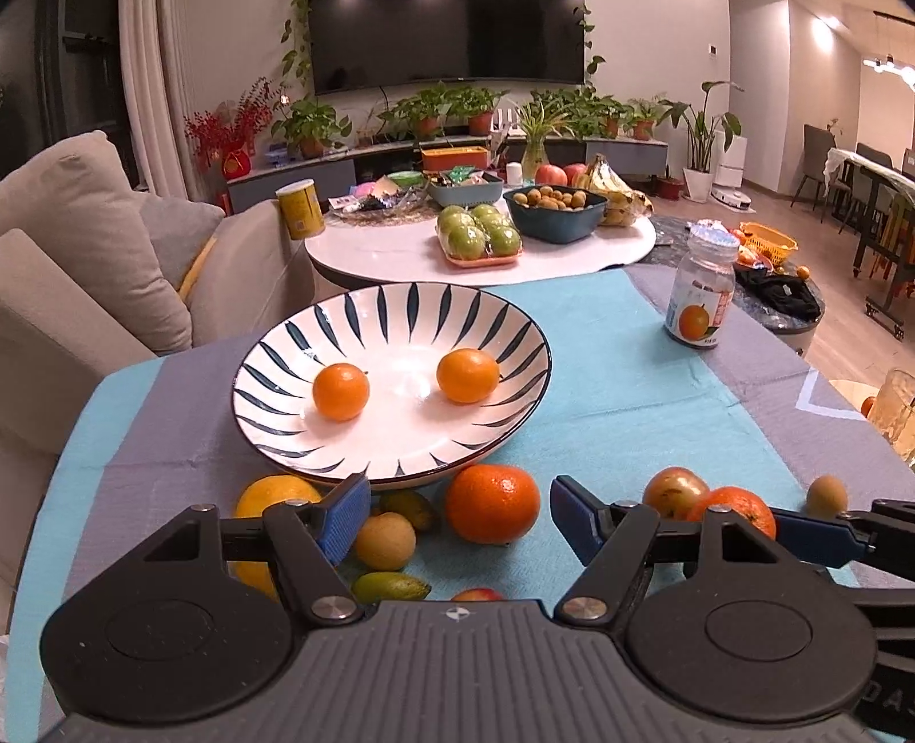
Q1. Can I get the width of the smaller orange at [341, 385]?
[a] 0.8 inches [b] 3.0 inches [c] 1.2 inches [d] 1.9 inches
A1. [c]

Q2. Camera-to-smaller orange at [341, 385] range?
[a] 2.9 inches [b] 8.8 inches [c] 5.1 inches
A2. [b]

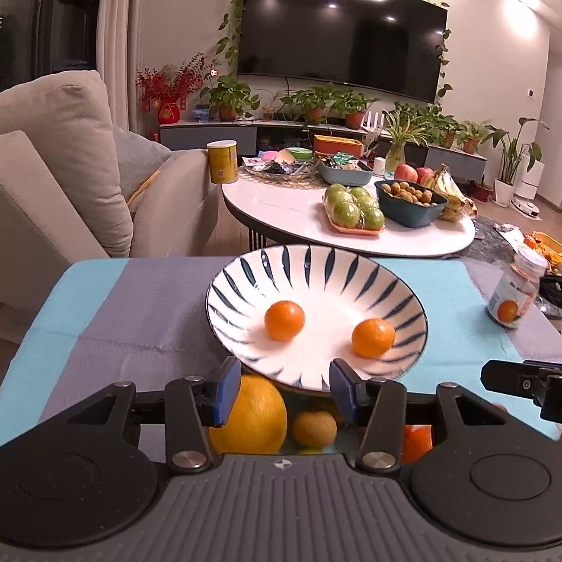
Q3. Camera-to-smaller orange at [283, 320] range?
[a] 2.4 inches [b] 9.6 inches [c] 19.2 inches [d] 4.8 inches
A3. [b]

